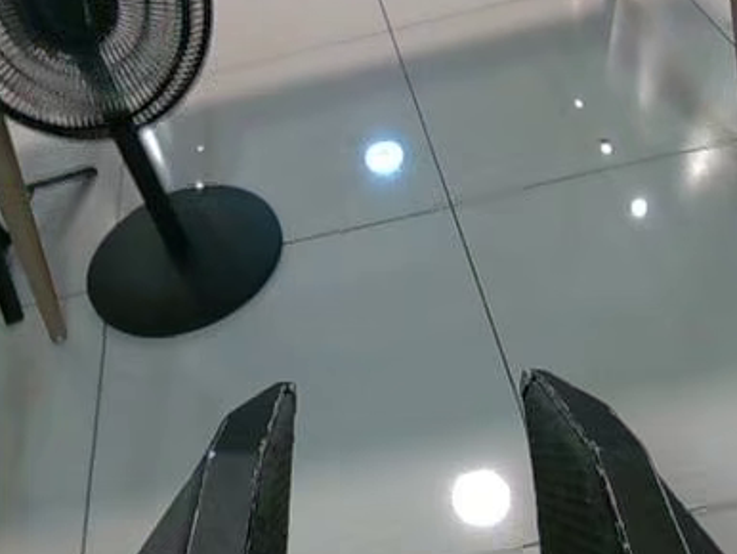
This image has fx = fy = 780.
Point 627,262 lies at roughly 1.07 m from the camera.
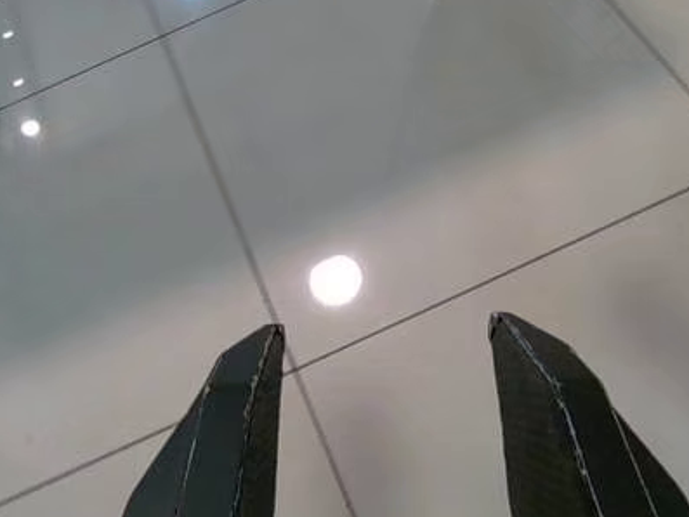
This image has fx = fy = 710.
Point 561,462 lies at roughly 0.08 m from the camera.
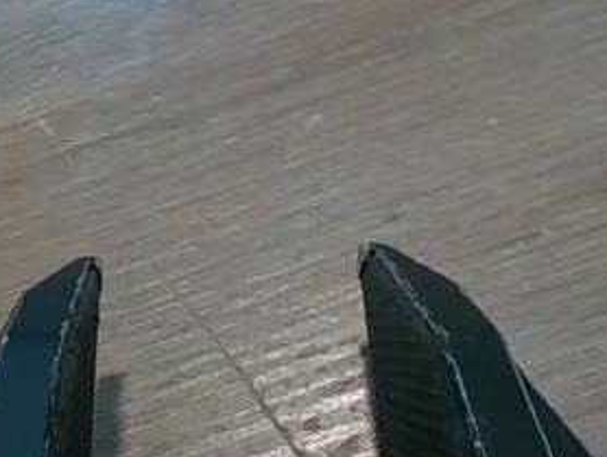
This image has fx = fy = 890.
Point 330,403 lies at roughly 0.12 m from the camera.
